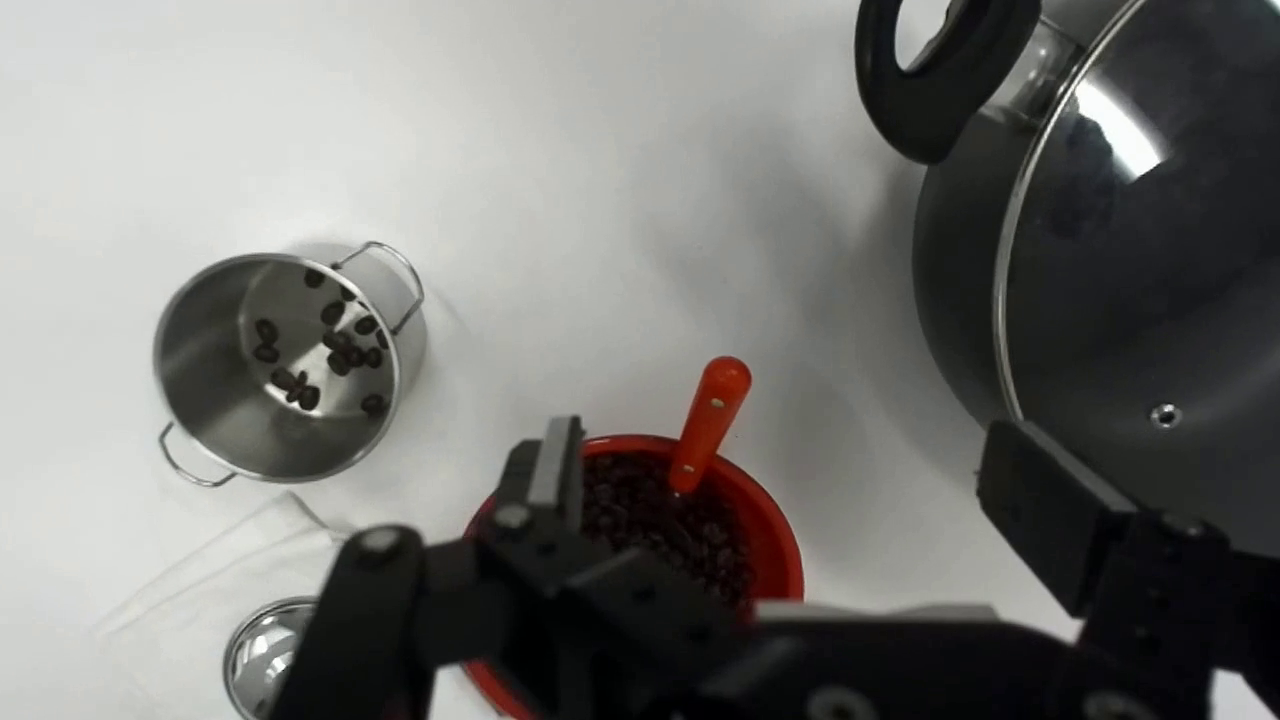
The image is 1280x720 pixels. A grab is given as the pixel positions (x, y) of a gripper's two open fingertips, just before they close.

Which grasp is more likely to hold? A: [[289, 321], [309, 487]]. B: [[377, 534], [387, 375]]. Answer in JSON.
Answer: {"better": "A", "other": "finger_hits_object"}

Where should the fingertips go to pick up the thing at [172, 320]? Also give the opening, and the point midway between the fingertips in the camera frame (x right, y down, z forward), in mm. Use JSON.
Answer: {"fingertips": [[284, 328], [385, 466]], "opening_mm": 72, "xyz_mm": [-130, 17, 316]}

